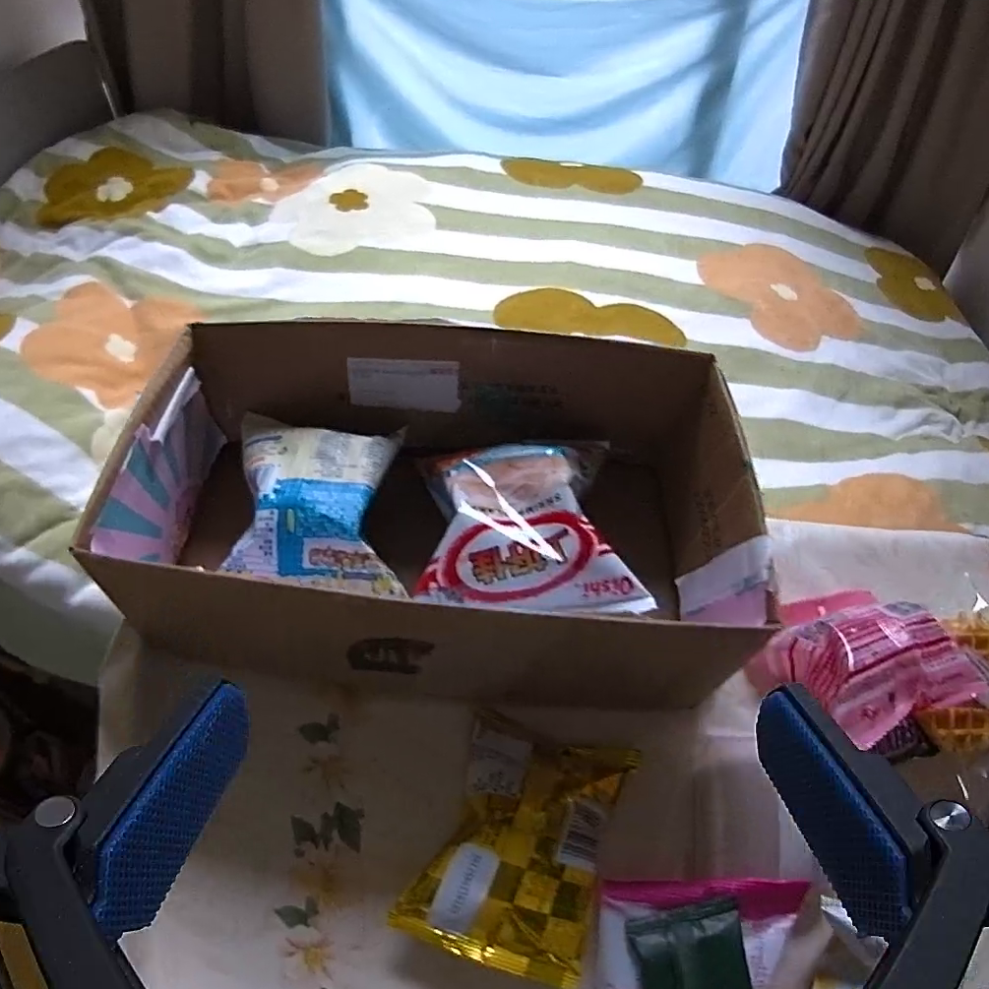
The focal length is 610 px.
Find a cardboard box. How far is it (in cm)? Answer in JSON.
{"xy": [677, 503], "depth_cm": 36.1}
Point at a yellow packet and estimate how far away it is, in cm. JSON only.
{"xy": [507, 898], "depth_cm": 22.5}
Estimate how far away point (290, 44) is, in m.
0.996
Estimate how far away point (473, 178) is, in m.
1.002
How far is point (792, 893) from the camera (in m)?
0.229
